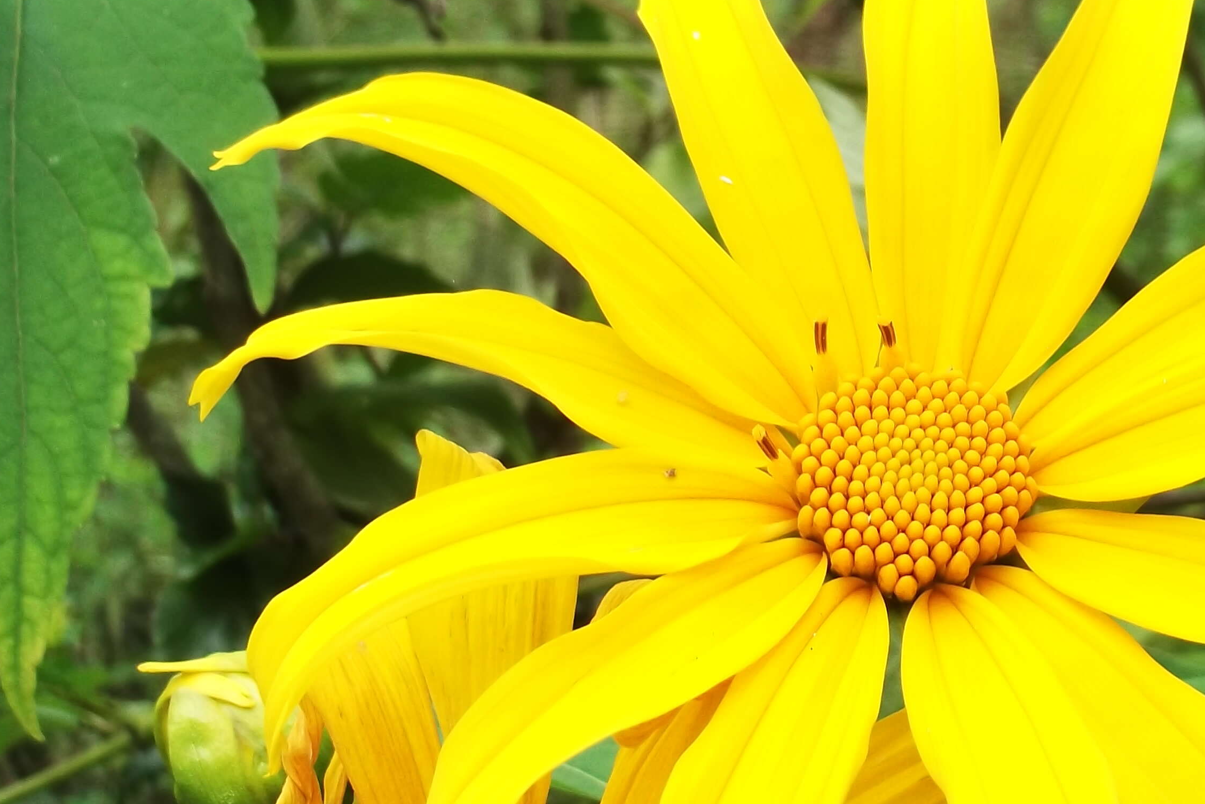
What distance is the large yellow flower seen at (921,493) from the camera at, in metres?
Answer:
0.171 m
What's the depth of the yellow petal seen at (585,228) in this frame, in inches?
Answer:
6.6 in
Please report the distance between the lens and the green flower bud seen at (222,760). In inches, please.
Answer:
6.6 in
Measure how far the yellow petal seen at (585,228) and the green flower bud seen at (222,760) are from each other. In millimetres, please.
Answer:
60 mm
